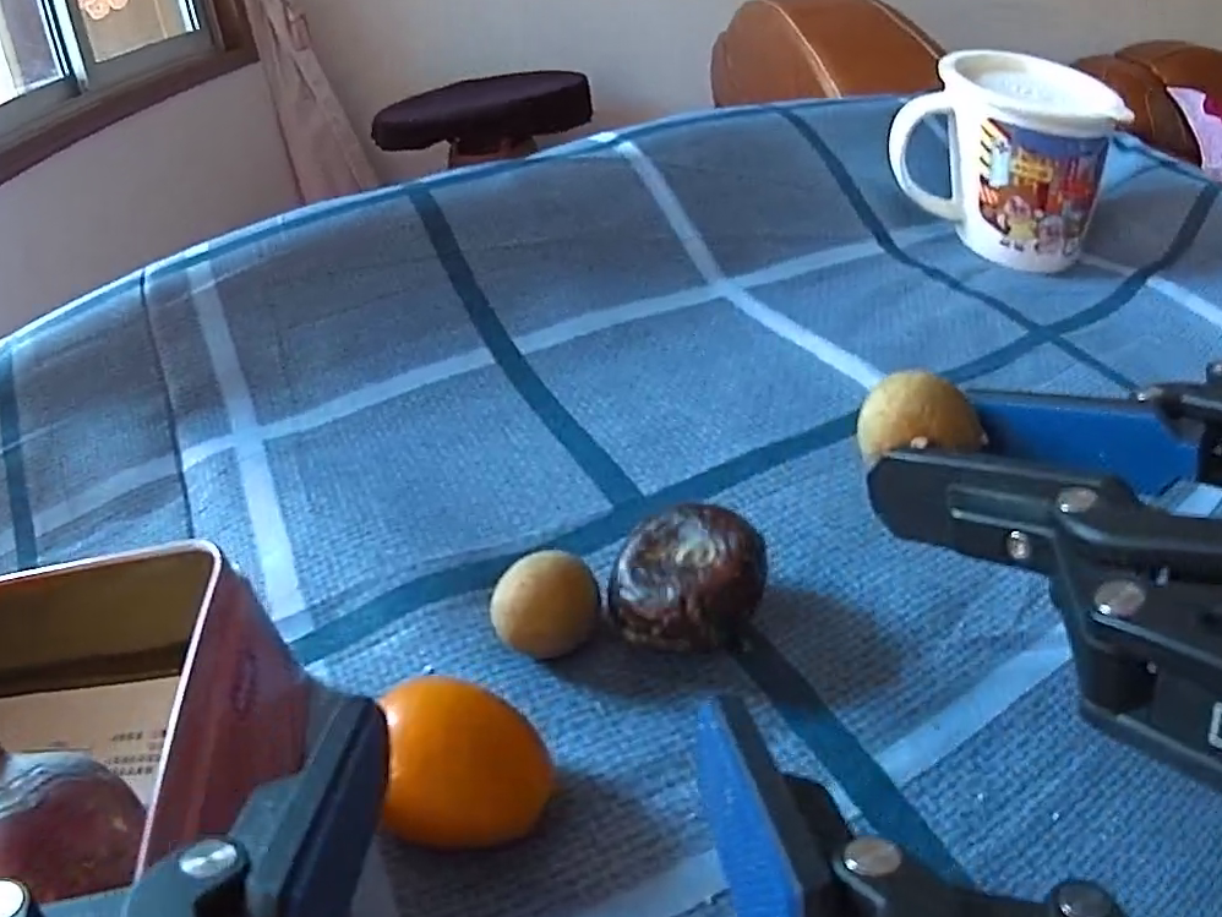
Approaching the cartoon mug to sweep it apart from the dark wrinkled fruit at (x=686, y=584): come at it from the left or right, in camera terms? Return JSON. Answer: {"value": "left"}
If a claw at its widest opening fit the cartoon mug with no room to spare, could it pick up the small yellowish fruit at (x=544, y=601)? Return JSON. Answer: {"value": "yes"}
Towing the cartoon mug and the brown fruit at (x=911, y=408) away from the lens together, is the brown fruit at (x=911, y=408) the trailing one? Return JSON. Answer: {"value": "yes"}
Pulling the cartoon mug toward the side edge of the photo it's farthest from: left or right? Return JSON. Answer: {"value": "left"}
If someone said the brown fruit at (x=911, y=408) is nearer the camera than the cartoon mug, would they be wrong or right? Return JSON. Answer: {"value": "right"}
Wedging a spacer between the brown fruit at (x=911, y=408) and the dark wrinkled fruit at (x=686, y=584), should it be placed just right or left of the dark wrinkled fruit at (x=686, y=584) in the image? Return JSON. Answer: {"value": "right"}
